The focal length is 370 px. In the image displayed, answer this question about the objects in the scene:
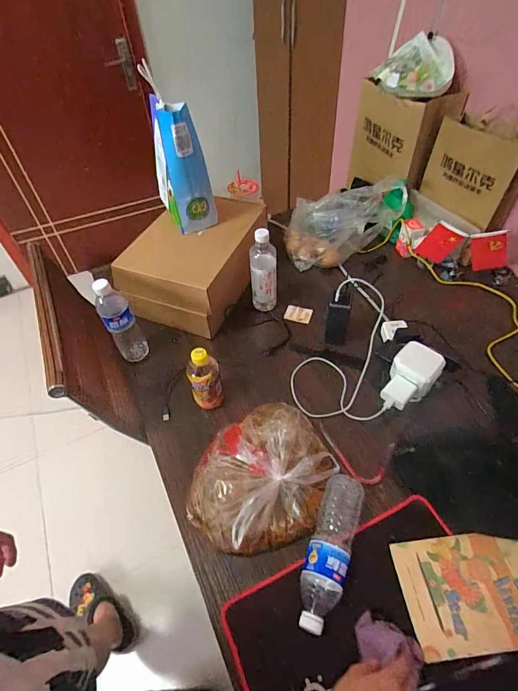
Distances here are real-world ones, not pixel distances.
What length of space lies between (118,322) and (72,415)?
43.87 inches

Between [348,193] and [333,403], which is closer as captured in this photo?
[333,403]

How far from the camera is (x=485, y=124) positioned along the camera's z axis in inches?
36.51

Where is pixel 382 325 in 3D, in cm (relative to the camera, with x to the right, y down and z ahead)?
(29.7, -4.7, 89.2)

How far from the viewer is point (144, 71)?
737mm

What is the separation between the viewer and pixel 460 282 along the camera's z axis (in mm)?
1016

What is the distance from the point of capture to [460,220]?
3.325 ft

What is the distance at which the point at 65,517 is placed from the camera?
1.451m

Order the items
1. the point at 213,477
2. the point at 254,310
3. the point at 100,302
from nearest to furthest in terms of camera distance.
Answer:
1. the point at 213,477
2. the point at 100,302
3. the point at 254,310

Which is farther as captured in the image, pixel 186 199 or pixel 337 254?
pixel 337 254

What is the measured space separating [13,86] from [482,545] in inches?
66.08

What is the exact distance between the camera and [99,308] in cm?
78.1

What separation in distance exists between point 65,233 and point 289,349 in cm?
190.5

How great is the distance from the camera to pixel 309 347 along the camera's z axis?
890 millimetres

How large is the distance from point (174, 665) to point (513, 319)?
1387mm

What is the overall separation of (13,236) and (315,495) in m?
2.194

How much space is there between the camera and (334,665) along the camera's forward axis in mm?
528

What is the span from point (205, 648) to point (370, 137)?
1641 millimetres

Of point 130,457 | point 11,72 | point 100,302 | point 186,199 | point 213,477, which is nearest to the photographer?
point 213,477

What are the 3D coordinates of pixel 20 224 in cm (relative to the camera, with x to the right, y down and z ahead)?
(-131.9, -66.7, 204.7)

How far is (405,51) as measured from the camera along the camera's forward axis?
1029 millimetres

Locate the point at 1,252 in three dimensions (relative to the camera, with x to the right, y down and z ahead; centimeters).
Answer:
(-144.6, -52.3, 208.3)

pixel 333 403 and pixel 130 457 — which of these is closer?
pixel 333 403
